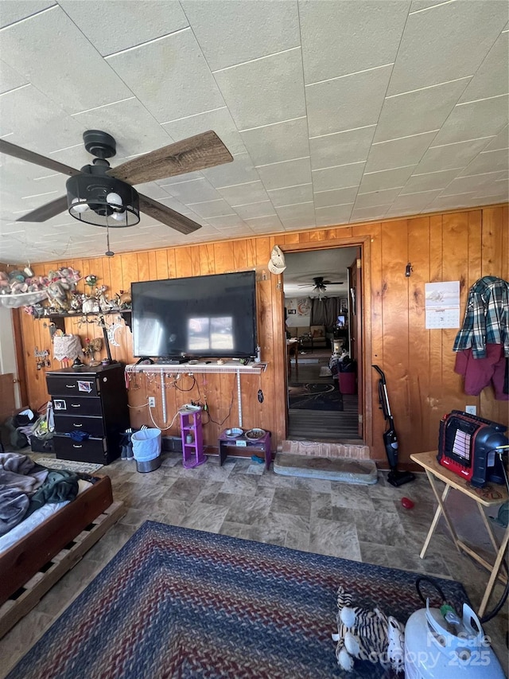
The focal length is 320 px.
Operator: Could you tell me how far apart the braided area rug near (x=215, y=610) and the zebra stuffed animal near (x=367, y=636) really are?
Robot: 0.64 m.
